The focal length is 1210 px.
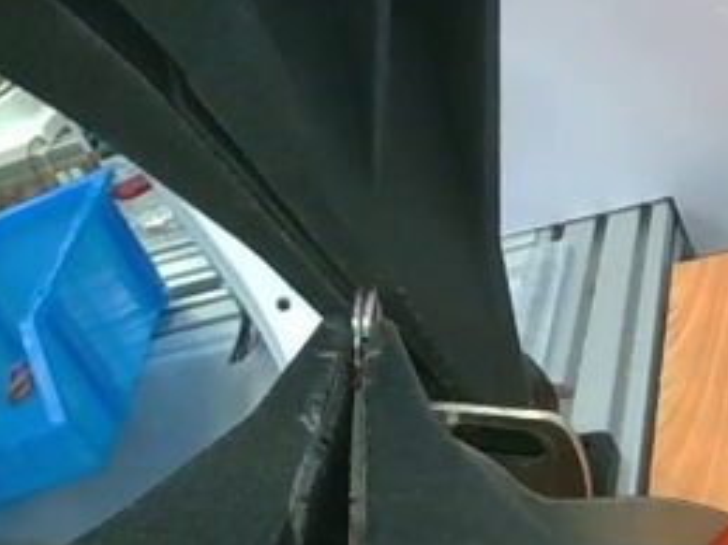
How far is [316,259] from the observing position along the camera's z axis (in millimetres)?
170

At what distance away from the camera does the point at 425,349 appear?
6.53 inches

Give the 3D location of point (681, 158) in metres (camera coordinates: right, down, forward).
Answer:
(0.195, -0.070, 0.733)

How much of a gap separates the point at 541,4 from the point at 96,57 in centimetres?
56.6

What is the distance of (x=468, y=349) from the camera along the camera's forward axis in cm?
16.8

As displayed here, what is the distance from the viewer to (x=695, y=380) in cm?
61.0

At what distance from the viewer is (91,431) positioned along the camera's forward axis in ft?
2.621

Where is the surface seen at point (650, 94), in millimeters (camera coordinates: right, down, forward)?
(172, -107, 713)

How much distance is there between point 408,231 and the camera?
0.172m

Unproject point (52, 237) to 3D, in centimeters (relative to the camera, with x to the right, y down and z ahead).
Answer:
(-23.6, -2.8, 92.7)

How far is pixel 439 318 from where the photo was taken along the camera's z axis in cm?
16.8

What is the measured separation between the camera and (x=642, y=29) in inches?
27.23

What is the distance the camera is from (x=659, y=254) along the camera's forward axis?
2.343ft
